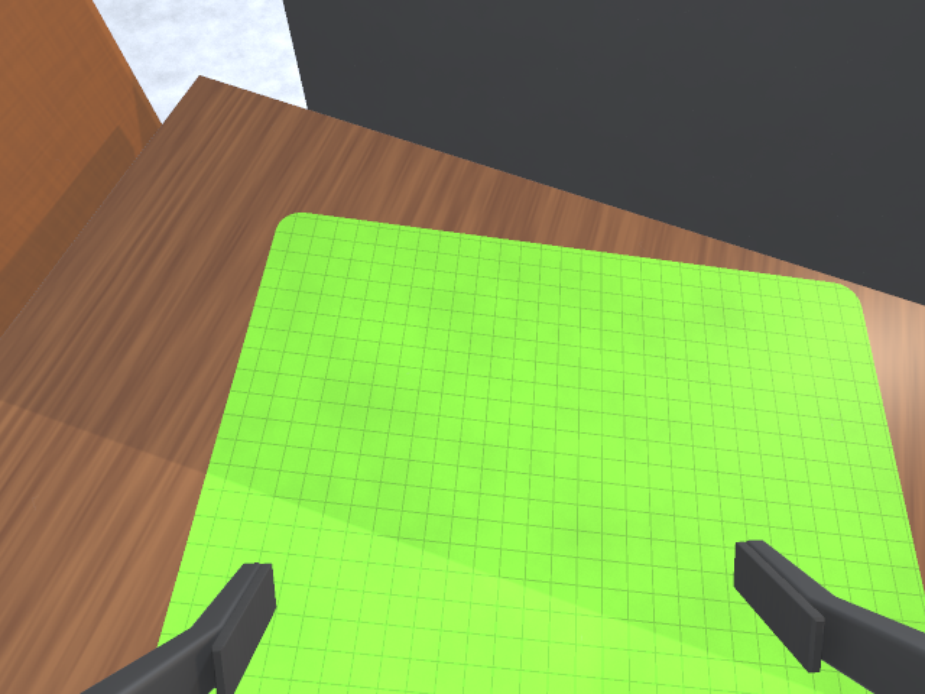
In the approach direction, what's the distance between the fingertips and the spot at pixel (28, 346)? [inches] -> about 9.1 in
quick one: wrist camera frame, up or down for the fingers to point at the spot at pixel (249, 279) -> up
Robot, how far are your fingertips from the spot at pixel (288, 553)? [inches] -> about 8.9 in
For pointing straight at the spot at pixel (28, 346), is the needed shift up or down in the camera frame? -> up
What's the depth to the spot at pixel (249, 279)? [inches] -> about 14.5 in
